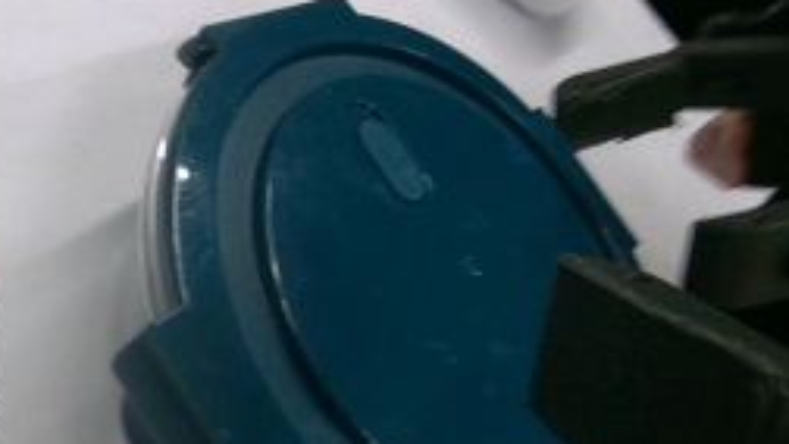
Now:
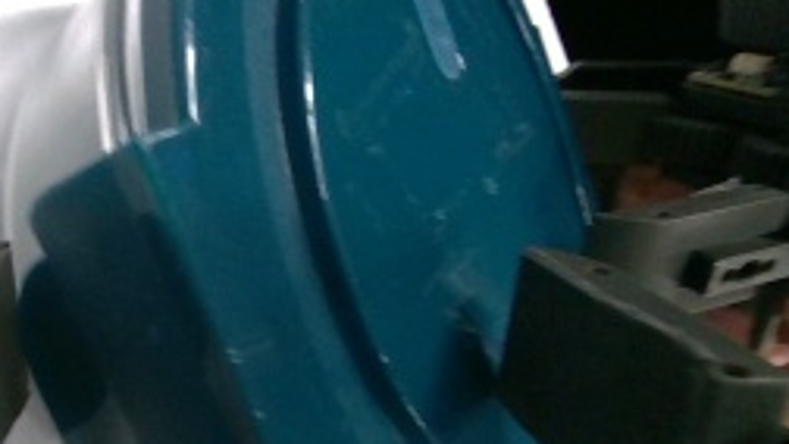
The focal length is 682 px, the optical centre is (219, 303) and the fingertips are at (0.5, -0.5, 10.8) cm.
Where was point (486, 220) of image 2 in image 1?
[474, 297]
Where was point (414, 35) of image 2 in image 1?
[374, 181]
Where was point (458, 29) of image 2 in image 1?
[424, 157]
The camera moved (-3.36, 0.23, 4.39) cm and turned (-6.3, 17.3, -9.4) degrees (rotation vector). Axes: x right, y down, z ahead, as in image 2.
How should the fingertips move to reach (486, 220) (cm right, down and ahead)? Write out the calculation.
In image 1: (474, 297)
Lens distortion: small
With the camera's turn undone = (474, 297) rotated by (6.3, -17.3, 9.4) degrees = (262, 247)
Shift in x = 262 − 486 = -224 px
Pixels from centre = 262 − 219 = 43 px
Depth = (focal length × move right − pixels from centre × move ahead) / shift = (682 × (-3.36) − 43 × 4.39) / (-224) = (-2291.52 − 188.77) / (-224) = -2480.29 / (-224) = 11.1 cm
Right of the camera = (x − centre x) × depth / focal length = (486 − 219) × 11.1 / 682 = 4.3 cm
Down from the camera = (y − centre y) × depth / focal length = (220 − 303) × 11.1 / 682 = -1.4 cm
From the fingertips = (right, down, depth) − fingertips = (4.3, -1.4, 11.1) − (0.5, -0.5, 10.8) = (3.8, -0.9, 0.3) cm
Is that point where the fingertips would close? maybe
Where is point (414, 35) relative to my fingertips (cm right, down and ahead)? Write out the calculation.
In image 1: (374, 181)
Lens distortion: small
With the camera's turn undone = (374, 181) rotated by (6.3, -17.3, 9.4) degrees = (191, 116)
Shift in x = 191 − 414 = -223 px
Pixels from centre = 191 − 219 = -28 px
Depth = (focal length × move right − pixels from centre × move ahead) / shift = (682 × (-3.36) − (-28) × 4.39) / (-223) = (-2291.52 − (-122.92)) / (-223) = -2168.6 / (-223) = 9.7 cm
Right of the camera = (x − centre x) × depth / focal length = (414 − 219) × 9.7 / 682 = 2.8 cm
Down from the camera = (y − centre y) × depth / focal length = (35 − 303) × 9.7 / 682 = -3.8 cm
From the fingertips = (right, down, depth) − fingertips = (2.8, -3.8, 9.7) − (0.5, -0.5, 10.8) = (2.3, -3.3, -1.1) cm
Is that point where the fingertips would close? no
